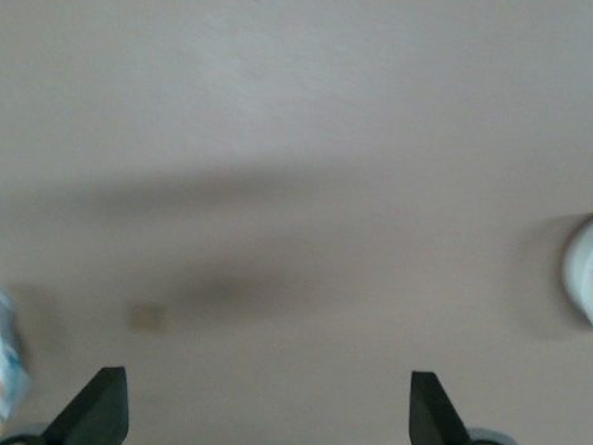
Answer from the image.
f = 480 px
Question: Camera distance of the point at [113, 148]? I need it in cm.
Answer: 37 cm

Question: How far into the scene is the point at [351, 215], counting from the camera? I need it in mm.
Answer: 401 mm

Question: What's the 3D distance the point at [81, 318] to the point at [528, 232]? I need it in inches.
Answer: 15 in

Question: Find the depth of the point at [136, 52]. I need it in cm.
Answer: 35 cm

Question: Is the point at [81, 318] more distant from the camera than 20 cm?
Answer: yes

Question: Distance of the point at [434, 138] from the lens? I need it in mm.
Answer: 396 mm

